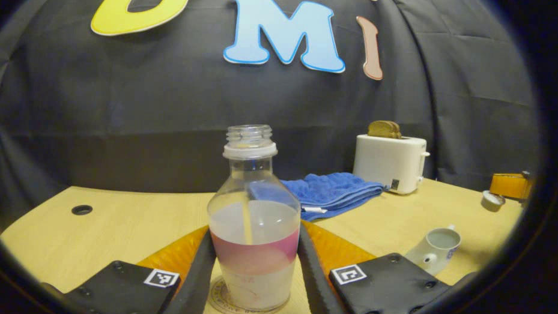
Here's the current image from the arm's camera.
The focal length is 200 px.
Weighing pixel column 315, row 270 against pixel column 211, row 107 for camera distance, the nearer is pixel column 315, row 270.
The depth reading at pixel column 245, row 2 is 383 mm.
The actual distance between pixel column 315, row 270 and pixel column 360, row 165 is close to 587 mm.
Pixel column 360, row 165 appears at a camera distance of 609 mm.
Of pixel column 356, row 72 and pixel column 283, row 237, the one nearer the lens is pixel column 283, row 237.
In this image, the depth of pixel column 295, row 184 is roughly 504 mm.
